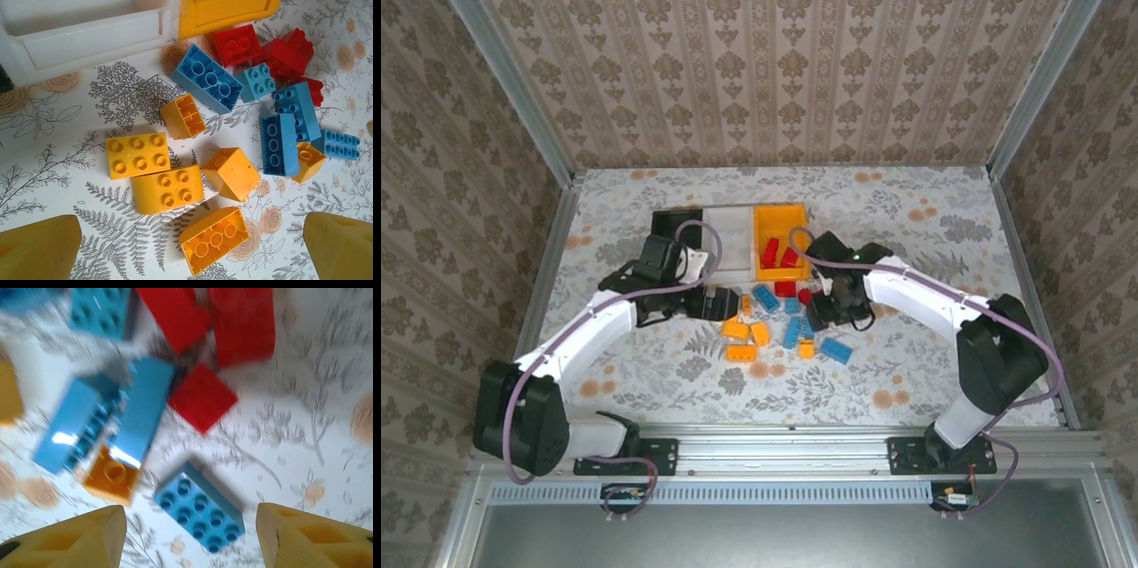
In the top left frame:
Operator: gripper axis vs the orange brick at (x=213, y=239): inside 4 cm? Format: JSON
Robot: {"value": false}
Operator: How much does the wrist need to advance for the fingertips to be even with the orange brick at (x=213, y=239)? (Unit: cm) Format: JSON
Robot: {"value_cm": 7}
